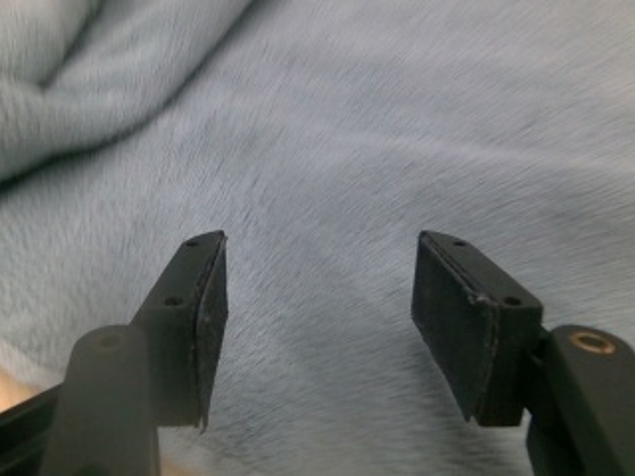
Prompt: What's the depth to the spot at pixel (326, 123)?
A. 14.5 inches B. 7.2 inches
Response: B. 7.2 inches

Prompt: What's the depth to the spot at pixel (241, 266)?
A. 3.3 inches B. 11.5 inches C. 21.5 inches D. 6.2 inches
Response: D. 6.2 inches

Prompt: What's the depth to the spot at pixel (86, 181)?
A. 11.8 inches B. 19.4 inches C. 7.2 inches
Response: C. 7.2 inches

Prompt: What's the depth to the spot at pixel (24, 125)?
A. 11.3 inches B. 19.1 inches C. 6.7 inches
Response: C. 6.7 inches

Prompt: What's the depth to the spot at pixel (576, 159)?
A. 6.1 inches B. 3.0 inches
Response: A. 6.1 inches

